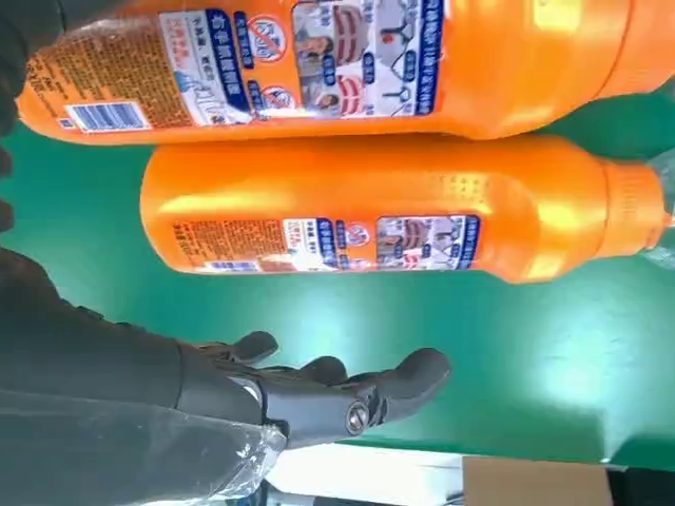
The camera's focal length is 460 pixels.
The depth of the spot at pixel 235,125 is 191 millimeters.
Measured in 3D, the distance from the spot at pixel 132,124 to the spot at pixel 111,113 is 9 millimeters.
In the depth comparison of the spot at pixel 281,195 and the spot at pixel 111,113, the closer one is the spot at pixel 111,113.
The spot at pixel 153,73 sits 171 millimeters from the camera.
The camera depth at the spot at pixel 431,119 is 186 millimeters.
The spot at pixel 383,91 lies at a distance from the spot at pixel 153,73 of about 87 millimeters.
